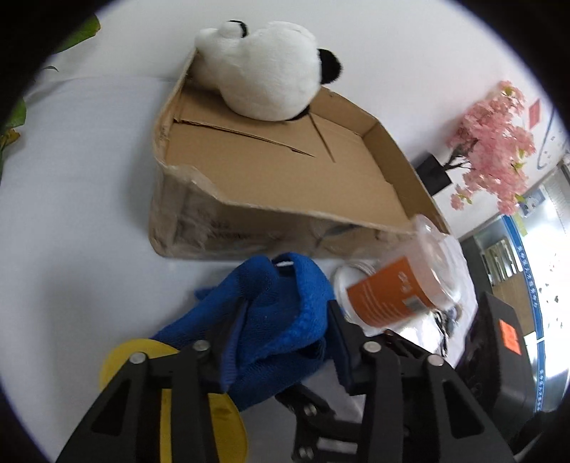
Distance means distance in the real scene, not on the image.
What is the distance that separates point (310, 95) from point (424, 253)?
0.231 metres

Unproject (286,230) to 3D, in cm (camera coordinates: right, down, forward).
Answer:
(0.1, -1.0, 14.7)

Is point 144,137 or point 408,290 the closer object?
point 408,290

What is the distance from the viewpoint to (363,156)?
0.423m

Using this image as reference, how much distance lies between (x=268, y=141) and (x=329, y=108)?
0.216 metres

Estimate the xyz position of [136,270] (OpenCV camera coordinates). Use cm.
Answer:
(-10.8, 1.8, 13.2)

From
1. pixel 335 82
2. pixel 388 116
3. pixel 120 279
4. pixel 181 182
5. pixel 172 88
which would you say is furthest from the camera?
pixel 388 116

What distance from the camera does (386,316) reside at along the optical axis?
0.521 ft

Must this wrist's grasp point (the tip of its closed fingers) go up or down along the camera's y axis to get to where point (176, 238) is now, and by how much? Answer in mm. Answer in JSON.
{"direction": "up", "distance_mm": 39}

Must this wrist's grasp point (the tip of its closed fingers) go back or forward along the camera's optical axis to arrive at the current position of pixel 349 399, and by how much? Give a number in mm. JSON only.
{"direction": "forward", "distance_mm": 33}

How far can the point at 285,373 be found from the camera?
0.328ft

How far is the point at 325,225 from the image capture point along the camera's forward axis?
5.94 inches

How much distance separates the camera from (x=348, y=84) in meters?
0.344

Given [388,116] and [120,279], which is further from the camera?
[388,116]

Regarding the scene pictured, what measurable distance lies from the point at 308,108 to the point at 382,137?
9.27 inches

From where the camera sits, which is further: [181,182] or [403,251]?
[403,251]

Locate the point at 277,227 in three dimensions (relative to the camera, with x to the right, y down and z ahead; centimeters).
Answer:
(-0.5, -1.2, 14.1)

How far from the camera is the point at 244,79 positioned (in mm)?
189

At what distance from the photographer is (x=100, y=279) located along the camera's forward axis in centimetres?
11.3

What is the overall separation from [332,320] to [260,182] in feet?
0.579

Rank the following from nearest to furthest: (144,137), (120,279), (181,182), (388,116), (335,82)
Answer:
(181,182) → (120,279) → (144,137) → (335,82) → (388,116)

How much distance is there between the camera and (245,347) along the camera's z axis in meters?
0.095

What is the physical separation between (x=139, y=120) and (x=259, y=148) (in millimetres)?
161

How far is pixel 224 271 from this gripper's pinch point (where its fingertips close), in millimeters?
63

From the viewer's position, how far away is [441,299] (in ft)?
0.422

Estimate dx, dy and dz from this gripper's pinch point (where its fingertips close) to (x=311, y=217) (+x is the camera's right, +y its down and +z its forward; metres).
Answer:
(0.017, -0.053, 0.008)
